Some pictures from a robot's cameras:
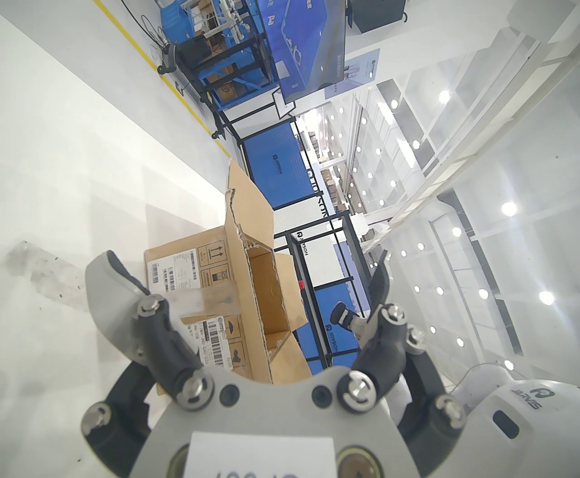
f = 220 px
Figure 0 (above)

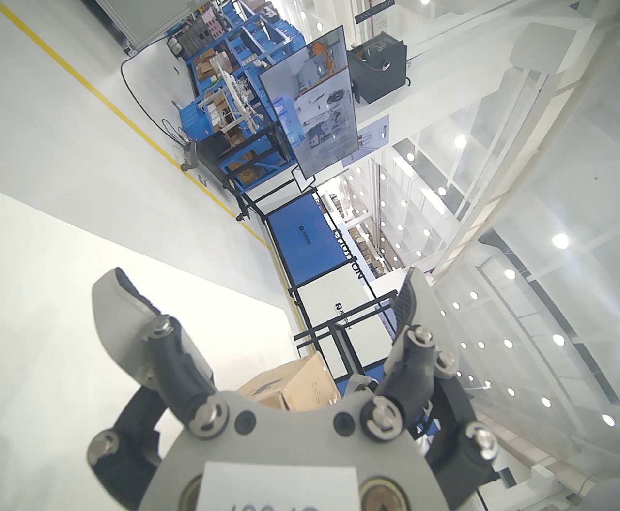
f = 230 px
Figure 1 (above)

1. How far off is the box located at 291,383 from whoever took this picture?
0.3 m.
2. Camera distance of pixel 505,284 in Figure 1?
4.3 m.
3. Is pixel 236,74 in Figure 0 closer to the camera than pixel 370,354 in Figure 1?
Yes.
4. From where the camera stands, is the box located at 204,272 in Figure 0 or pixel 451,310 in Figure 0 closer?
The box located at 204,272 in Figure 0.
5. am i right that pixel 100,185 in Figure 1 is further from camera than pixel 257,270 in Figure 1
No.
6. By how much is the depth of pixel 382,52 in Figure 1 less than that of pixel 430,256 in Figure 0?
2.9 m.
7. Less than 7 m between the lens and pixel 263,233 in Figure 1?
Yes.
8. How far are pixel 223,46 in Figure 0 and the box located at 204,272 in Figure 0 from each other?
2.9 m.
